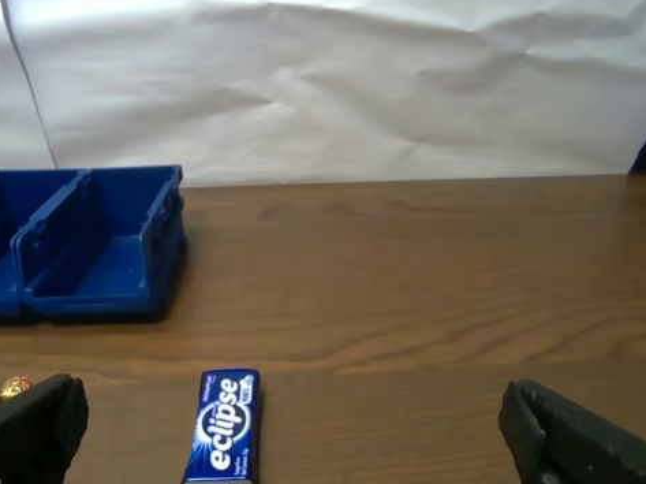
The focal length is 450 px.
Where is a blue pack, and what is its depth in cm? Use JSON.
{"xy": [223, 461], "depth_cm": 24.4}
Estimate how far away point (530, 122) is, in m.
0.60
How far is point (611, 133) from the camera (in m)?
0.61
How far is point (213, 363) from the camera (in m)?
0.34
